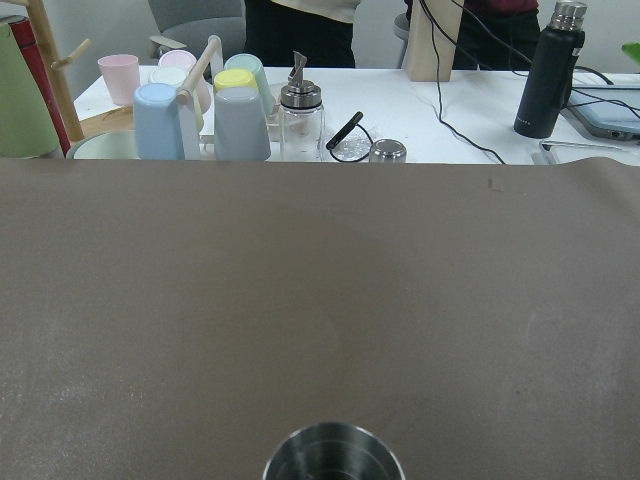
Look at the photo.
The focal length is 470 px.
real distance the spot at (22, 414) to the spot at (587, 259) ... 484 mm
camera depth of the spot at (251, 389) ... 325 mm
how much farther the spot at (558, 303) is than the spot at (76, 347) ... 55 mm
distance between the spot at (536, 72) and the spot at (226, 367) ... 763 mm
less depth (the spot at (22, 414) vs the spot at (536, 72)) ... the spot at (22, 414)
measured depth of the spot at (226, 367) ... 337 mm
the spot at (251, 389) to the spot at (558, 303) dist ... 268 mm
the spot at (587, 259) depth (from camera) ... 447 mm
